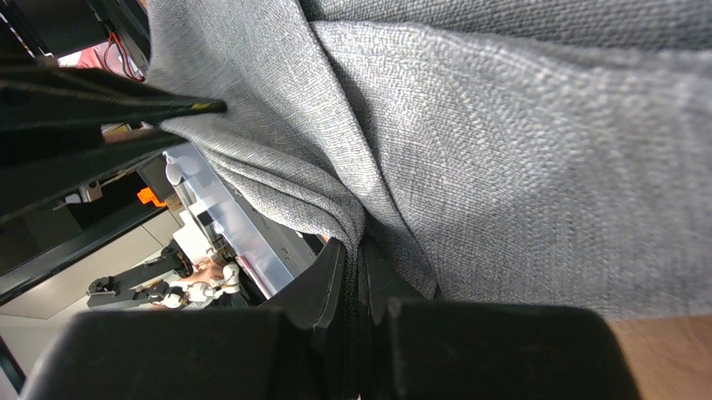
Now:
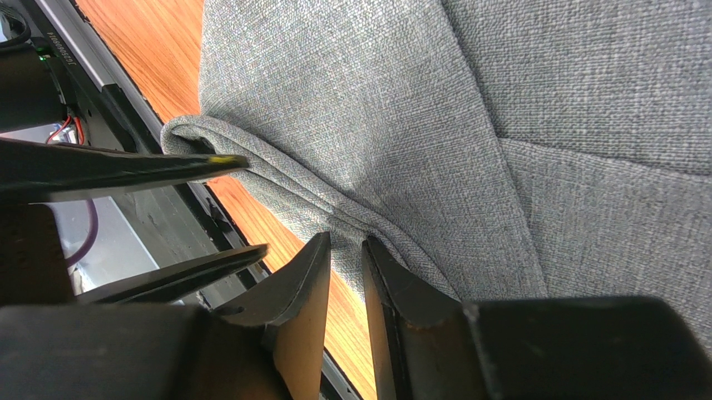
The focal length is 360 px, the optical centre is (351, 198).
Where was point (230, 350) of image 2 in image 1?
on the gripper
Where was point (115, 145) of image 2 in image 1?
[143, 59]
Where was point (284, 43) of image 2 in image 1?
out of view
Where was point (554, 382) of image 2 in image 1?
on the gripper
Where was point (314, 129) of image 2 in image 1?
out of view
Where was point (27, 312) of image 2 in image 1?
on the gripper
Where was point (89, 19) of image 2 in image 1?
out of view
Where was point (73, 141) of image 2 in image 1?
[128, 65]
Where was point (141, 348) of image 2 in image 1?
on the gripper
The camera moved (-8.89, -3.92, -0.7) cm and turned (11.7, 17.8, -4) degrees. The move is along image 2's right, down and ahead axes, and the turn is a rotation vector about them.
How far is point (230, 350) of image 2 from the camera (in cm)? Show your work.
Match in image 1: it moves with the camera, so can't triangulate
Depth by eye: about 4.3 cm
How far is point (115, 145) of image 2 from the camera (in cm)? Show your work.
Match in image 1: (143, 59)
Lens distortion: small
With the camera's turn undone = (143, 59) rotated by (-11.7, -17.8, 4) degrees = (-10, 93)
Disparity in x = -10 - 115 = -125 px
Pixels from centre = -10 - 351 = -361 px
Depth = (focal length * move right - pixels from centre * move ahead) / disparity = (360 * (-8.89) - (-361) * (-0.7)) / (-125) = (-3200.4 - 252.7) / (-125) = -3453.1 / (-125) = 27.6 cm
